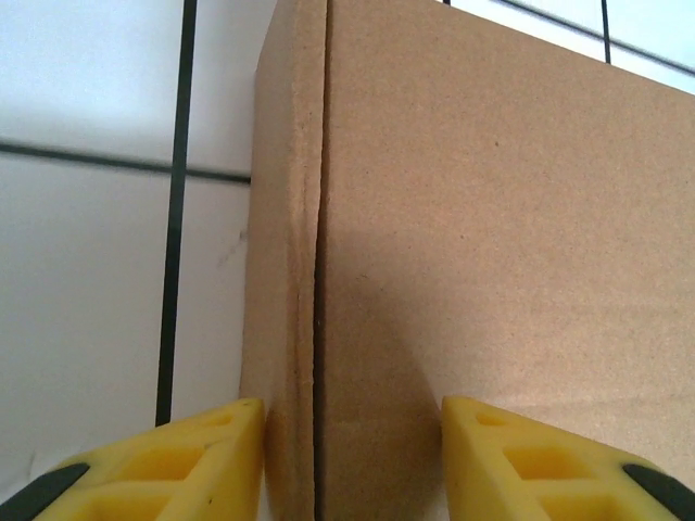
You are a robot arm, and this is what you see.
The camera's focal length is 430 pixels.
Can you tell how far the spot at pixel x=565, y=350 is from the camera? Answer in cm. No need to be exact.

11 cm from the camera.

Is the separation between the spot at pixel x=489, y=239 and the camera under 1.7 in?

No

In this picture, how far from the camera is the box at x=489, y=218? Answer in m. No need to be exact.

Roughly 0.11 m from the viewpoint.

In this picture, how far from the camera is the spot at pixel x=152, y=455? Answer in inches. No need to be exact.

Depth: 3 in.

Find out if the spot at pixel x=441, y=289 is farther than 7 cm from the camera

Yes

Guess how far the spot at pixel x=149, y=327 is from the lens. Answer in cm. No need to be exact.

12 cm, roughly.

